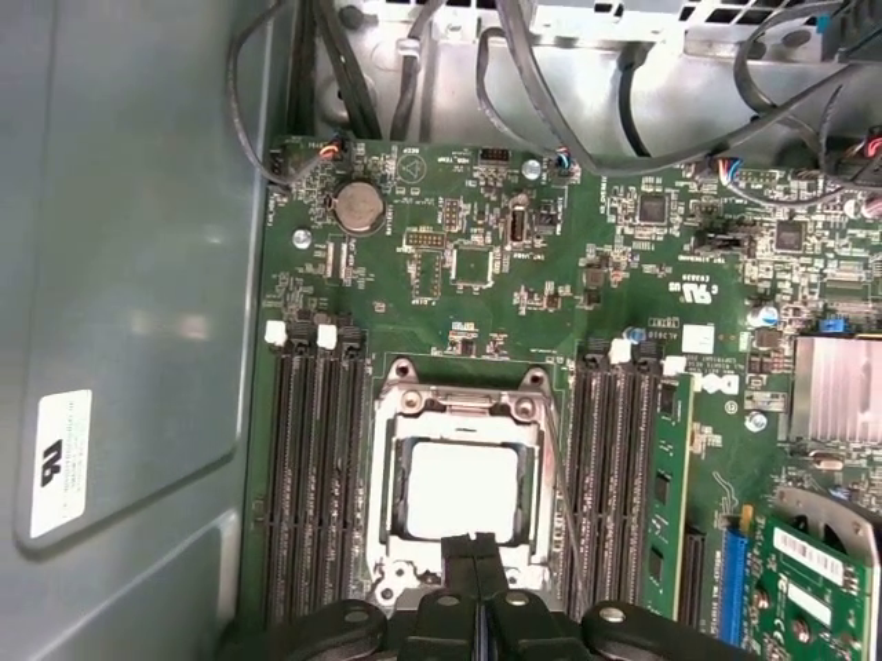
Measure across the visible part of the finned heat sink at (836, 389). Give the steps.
True span ≈ 4.1 cm
Opposite edges: (835, 441), (839, 337)
Apparent span = √((839 − 835)² + (441 − 337)²) = 104 px
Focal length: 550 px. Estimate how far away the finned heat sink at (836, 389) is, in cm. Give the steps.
Distance = focal length × true span ÷ apparent span = 550 × 4.1 ÷ 104 = 21.7 cm
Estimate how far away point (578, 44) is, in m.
0.244
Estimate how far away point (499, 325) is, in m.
0.229
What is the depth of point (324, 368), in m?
0.226
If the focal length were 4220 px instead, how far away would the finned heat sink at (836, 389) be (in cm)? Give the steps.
Distance = focal length × true span ÷ apparent span = 4220 × 4.1 ÷ 104 = 166.4 cm
